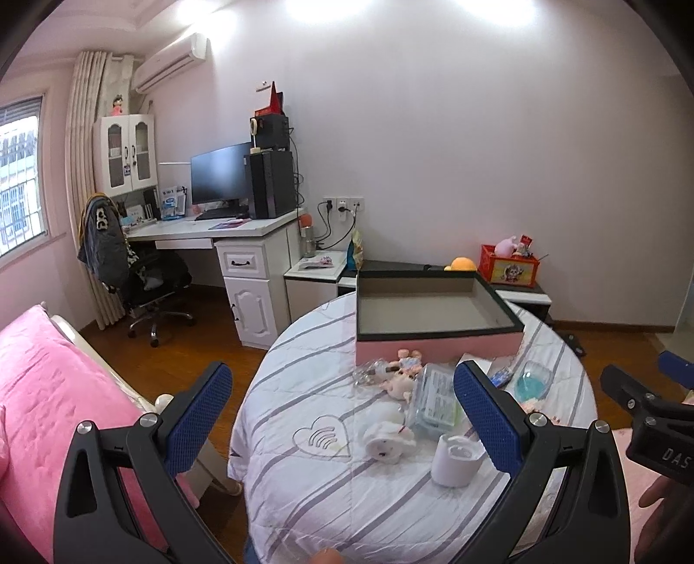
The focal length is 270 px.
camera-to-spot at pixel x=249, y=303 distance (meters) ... 1.39
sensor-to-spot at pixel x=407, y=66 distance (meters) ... 1.12
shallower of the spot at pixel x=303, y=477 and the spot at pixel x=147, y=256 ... spot at pixel x=303, y=477
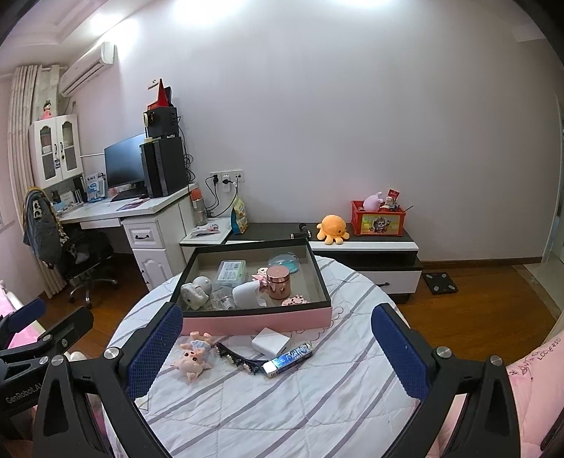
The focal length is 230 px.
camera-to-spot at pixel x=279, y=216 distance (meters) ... 1.60
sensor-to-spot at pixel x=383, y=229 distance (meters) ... 1.32
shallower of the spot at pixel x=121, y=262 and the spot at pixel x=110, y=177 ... spot at pixel x=110, y=177
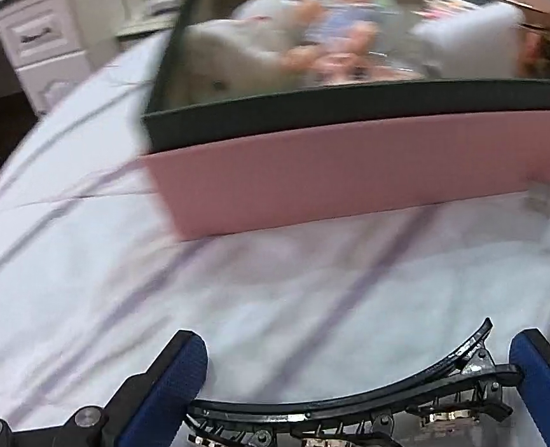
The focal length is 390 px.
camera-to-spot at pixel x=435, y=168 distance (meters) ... 0.14
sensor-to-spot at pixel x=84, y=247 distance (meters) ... 0.16
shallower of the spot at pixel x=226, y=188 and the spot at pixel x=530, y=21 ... spot at pixel x=226, y=188
